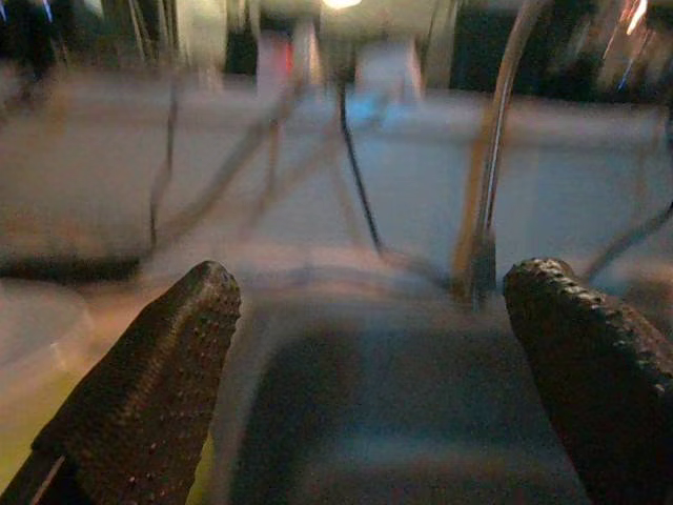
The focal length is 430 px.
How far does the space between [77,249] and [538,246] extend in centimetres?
58.5

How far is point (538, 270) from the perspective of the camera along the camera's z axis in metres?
0.088

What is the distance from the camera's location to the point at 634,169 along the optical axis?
1.718ft

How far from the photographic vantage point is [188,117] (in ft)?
1.591

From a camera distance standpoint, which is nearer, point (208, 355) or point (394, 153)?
point (208, 355)

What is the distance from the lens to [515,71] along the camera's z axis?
43.1cm

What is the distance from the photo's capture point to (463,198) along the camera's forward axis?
1.716 ft

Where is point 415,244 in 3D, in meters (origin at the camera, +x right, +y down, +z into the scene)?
(0.098, -0.011, 0.538)

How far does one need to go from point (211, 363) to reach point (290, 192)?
0.447m

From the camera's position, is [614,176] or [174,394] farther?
[614,176]

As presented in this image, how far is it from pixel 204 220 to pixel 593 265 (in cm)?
50.3

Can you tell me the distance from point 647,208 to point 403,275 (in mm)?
323

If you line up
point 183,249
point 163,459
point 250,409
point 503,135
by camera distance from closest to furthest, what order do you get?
1. point 163,459
2. point 250,409
3. point 503,135
4. point 183,249

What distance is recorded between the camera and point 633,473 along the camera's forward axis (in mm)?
61

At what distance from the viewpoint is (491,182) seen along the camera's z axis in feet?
1.550

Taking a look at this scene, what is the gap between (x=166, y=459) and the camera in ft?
0.211

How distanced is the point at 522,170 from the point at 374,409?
335mm

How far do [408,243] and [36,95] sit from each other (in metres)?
0.467

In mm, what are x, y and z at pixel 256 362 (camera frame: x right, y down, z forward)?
(-69, 91, 355)

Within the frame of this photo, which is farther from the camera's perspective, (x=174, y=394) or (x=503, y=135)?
(x=503, y=135)

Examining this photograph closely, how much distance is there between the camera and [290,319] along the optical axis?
1.469 ft

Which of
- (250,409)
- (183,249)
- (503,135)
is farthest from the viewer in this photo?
(183,249)

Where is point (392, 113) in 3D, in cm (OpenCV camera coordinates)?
(6.2, -16.0, 48.4)
